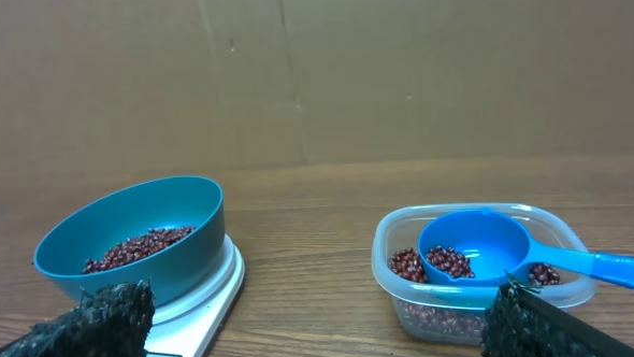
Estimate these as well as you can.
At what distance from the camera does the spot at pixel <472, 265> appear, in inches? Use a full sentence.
From the lens, the spot at pixel <472, 265> is about 12.2 in away.

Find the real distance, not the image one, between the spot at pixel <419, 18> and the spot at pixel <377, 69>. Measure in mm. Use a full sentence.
Between the spot at pixel <419, 18> and the spot at pixel <377, 69>, the distance is 97 mm.

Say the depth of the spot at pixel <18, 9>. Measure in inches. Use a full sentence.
The camera sees the spot at pixel <18, 9> at a depth of 25.4 in.

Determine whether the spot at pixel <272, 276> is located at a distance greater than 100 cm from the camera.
Nope.

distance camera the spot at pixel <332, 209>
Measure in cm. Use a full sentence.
Seen from the camera, the spot at pixel <332, 209> lies at a depth of 50.1 cm.

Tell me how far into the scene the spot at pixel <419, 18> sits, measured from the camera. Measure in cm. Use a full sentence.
Relative to the camera, the spot at pixel <419, 18> sits at a depth of 52.7 cm.

